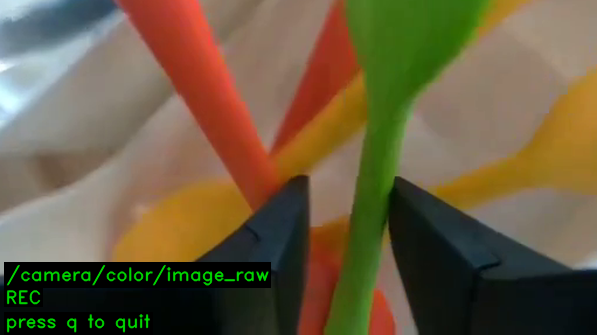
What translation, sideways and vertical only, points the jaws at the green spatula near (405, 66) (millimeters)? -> right 8 mm, up 39 mm
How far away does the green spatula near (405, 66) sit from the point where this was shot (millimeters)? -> approximately 82 mm
